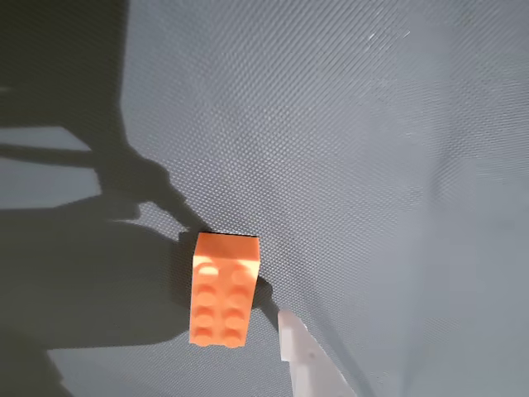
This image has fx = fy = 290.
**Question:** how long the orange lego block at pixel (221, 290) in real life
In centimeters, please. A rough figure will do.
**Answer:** 4 cm

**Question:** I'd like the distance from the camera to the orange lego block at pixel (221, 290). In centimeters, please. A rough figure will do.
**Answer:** 9 cm

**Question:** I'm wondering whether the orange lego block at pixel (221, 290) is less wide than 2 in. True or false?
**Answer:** True

